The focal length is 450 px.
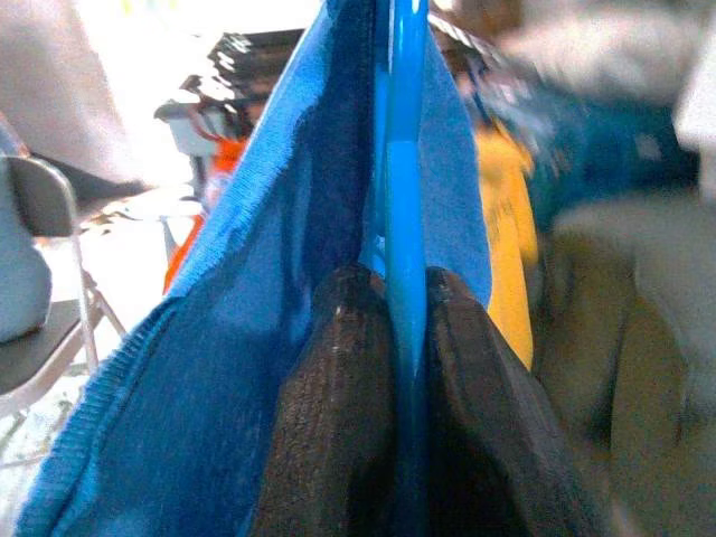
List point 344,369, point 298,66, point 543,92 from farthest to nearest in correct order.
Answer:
point 543,92 → point 298,66 → point 344,369

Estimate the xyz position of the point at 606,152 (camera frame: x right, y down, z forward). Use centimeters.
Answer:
(47.0, -20.9, 84.9)

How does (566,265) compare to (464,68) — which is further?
(566,265)

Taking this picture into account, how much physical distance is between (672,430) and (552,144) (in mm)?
535

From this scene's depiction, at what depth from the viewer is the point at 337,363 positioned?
2.45 inches

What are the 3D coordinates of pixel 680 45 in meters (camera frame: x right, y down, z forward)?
(0.586, -0.396, 0.820)

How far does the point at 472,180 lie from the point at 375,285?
9.5 centimetres

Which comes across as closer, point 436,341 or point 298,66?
point 436,341

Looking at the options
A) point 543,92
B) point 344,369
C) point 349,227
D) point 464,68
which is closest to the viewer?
point 344,369

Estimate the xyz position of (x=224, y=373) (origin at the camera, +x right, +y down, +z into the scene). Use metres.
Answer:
(-0.027, 0.023, 0.094)

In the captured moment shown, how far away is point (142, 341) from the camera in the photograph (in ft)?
0.217

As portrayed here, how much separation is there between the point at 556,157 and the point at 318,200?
87.1 centimetres

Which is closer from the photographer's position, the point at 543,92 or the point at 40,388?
the point at 40,388

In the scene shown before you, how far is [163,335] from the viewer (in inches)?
2.75

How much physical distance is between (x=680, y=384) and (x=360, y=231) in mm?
633

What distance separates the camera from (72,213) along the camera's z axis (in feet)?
3.039

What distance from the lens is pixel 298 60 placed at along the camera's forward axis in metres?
0.113

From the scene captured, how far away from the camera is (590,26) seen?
96.5cm

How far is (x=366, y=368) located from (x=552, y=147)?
0.940m

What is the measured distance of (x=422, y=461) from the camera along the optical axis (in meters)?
0.066

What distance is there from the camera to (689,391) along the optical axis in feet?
1.882

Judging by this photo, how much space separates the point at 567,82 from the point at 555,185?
27.6cm

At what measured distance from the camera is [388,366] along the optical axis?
0.065 meters
